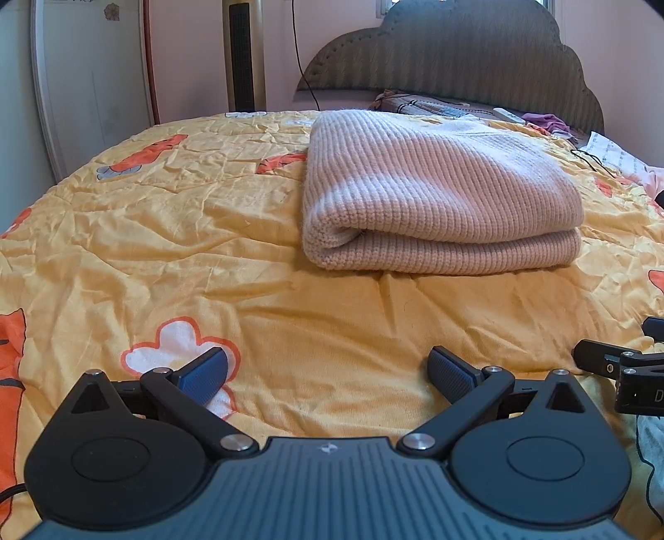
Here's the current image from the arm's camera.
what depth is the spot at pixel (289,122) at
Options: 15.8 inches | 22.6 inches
22.6 inches
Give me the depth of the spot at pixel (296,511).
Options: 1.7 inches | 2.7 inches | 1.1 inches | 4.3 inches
1.7 inches
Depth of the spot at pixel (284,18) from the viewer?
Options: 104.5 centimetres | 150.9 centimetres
104.5 centimetres
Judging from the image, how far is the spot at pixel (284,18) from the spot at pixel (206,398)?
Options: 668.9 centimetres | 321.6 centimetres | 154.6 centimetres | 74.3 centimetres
154.6 centimetres
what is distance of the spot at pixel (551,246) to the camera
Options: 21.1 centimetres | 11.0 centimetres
21.1 centimetres
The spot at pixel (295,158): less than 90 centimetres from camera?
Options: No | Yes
Yes
